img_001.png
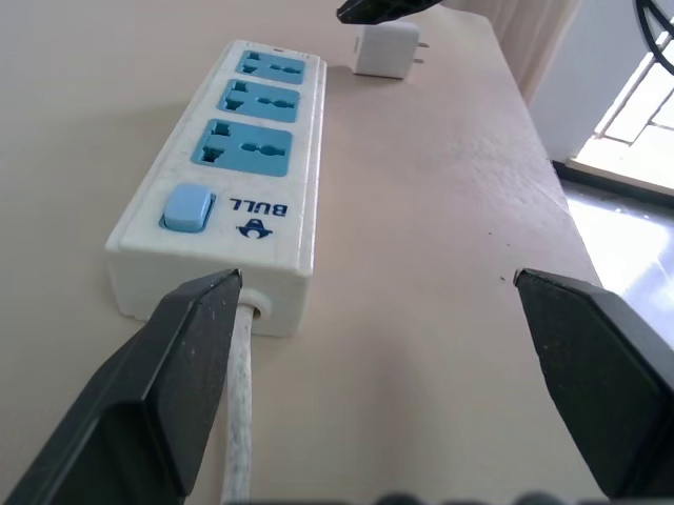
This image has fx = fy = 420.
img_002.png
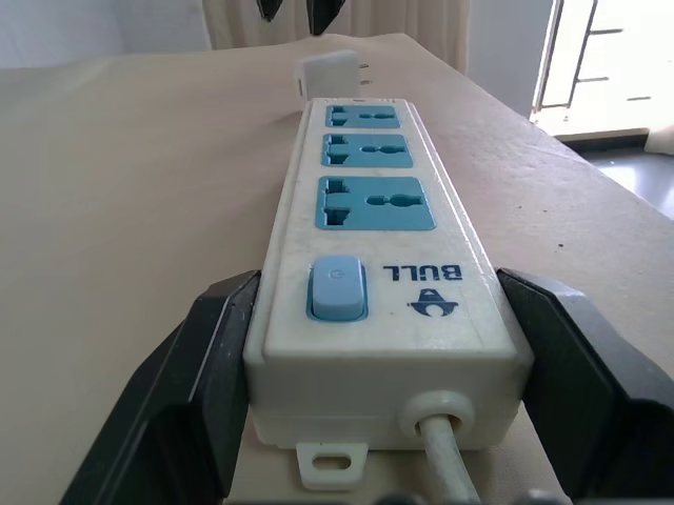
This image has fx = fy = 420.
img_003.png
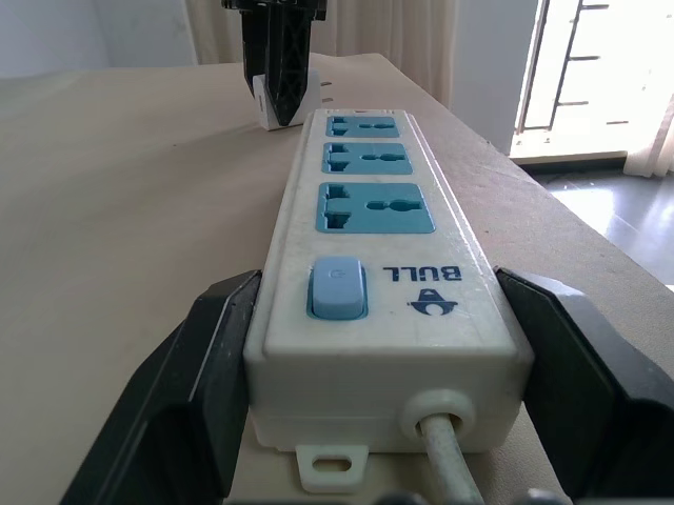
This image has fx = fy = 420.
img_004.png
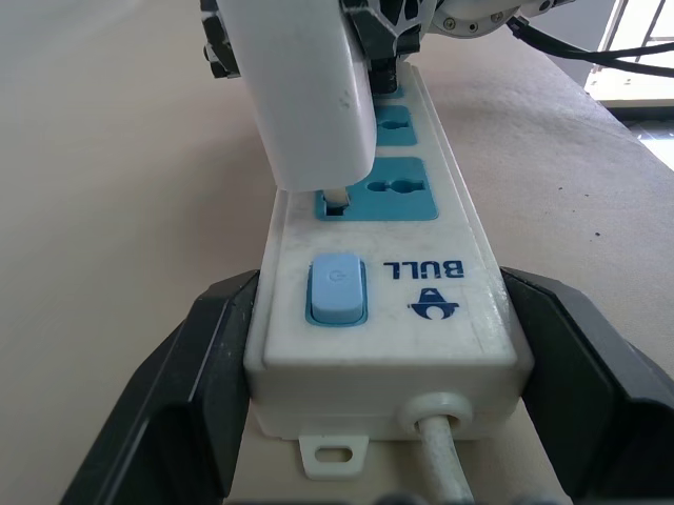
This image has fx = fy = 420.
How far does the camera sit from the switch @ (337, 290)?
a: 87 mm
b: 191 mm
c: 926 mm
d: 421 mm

a

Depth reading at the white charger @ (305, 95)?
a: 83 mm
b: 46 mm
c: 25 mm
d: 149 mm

a

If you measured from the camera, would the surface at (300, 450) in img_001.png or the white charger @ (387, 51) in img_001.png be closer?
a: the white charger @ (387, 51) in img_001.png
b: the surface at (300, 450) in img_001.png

b

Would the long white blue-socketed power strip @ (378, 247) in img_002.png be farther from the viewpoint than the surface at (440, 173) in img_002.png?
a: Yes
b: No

b

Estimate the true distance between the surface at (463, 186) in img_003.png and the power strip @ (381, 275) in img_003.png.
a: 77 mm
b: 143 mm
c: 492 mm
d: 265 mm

b

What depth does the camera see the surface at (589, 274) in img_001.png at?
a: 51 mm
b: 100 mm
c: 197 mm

c

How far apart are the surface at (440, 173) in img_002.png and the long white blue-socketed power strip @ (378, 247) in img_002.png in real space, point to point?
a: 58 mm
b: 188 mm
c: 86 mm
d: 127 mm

a

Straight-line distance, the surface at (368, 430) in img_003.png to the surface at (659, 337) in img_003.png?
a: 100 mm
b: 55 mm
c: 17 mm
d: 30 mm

a

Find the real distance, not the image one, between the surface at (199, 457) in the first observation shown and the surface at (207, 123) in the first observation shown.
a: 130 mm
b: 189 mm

a

